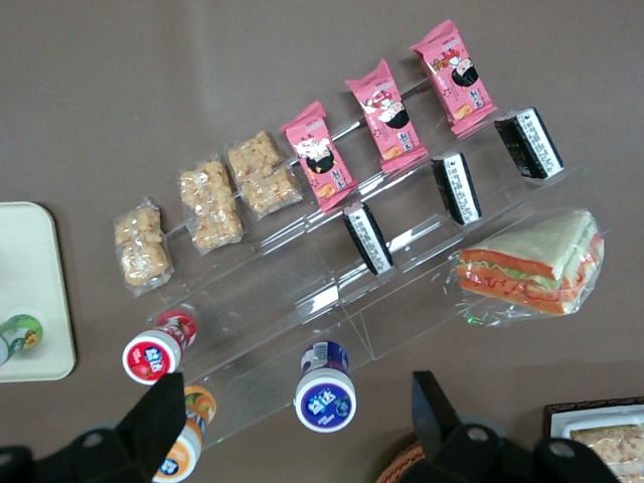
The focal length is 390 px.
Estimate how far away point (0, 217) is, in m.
0.54
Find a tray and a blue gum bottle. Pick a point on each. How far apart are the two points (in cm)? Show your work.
Tray: pixel (35, 272), depth ≈ 55.5 cm
Blue gum bottle: pixel (324, 394), depth ≈ 34.0 cm
Offset across the image ≈ 42.8 cm
Depth offset = 55.5 - 34.0 = 21.5 cm
Total distance = √(offset across the image² + depth offset²) = √(42.8² + 21.5²) = 47.9 cm
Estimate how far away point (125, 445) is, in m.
0.10
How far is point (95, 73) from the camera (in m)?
0.51
